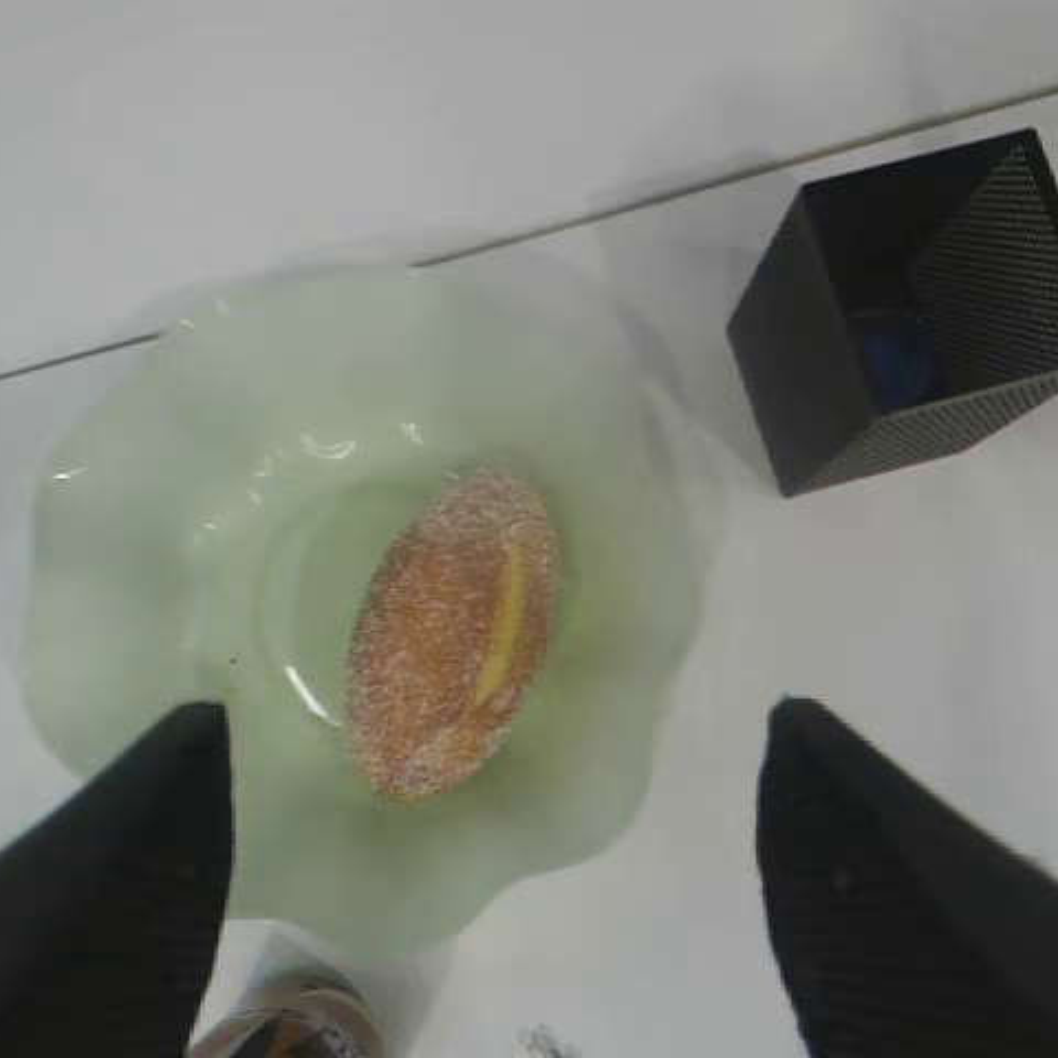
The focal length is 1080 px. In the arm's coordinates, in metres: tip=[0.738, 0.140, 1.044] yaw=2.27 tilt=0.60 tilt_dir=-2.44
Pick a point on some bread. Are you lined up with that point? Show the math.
Bread: at (448, 644)
Where the gripper would land, going straight down: (487, 764)
Gap right in the image ≈ -0.013 m
Gap up in the image ≈ 0.036 m
Image right, in the arm's axes = (cos(yaw), sin(yaw)) = (cos(2.27), sin(2.27)) = (-0.644, 0.765)
Image up, in the arm's axes = (-sin(yaw), cos(yaw)) = (-0.765, -0.644)
Move = gap right · image right + gap up · image up = -0.013 · (-0.644, 0.765) + 0.036 · (-0.765, -0.644) = (-0.019, -0.033) m
Target = tip + move = (0.738, 0.140) + (-0.019, -0.033) = (0.719, 0.107) m
Distance to move = √((-0.019)² + (-0.033)²) = 0.038 m
Lined up (within 0.02 m)? 0.038 ≥ 0.02, so no
